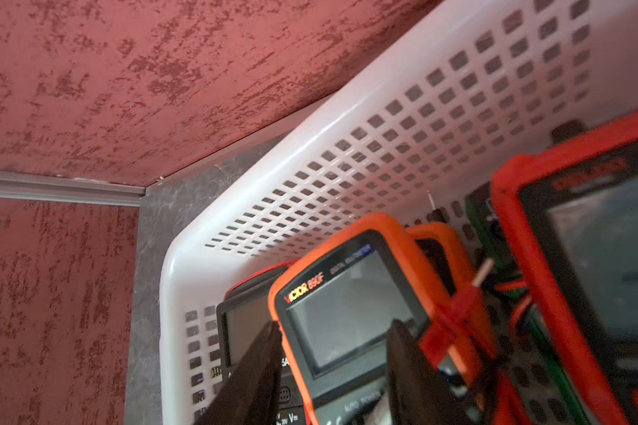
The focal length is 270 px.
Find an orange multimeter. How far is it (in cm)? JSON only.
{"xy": [367, 280], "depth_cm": 12.0}
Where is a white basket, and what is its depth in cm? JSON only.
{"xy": [451, 105], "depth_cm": 12.9}
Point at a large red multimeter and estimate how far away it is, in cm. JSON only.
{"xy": [605, 207], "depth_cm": 7.5}
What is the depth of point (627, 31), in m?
0.106
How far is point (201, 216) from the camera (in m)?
0.188
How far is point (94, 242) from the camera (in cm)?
53.3
